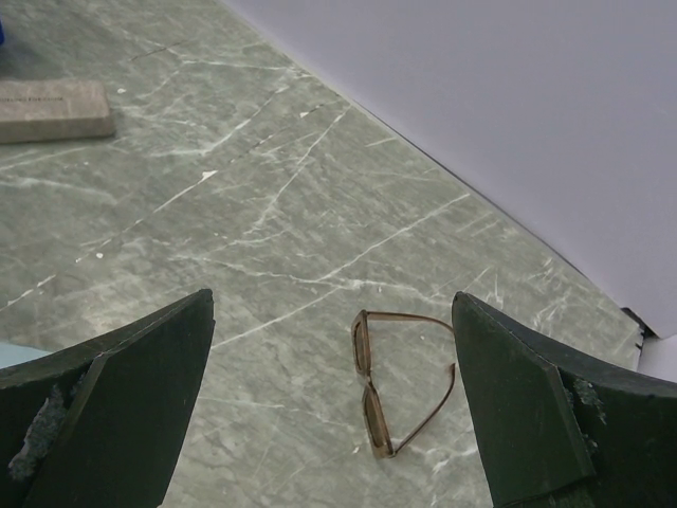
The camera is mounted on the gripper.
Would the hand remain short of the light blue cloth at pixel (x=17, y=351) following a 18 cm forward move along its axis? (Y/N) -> N.
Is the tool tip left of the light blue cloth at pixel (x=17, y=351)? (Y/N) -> N.
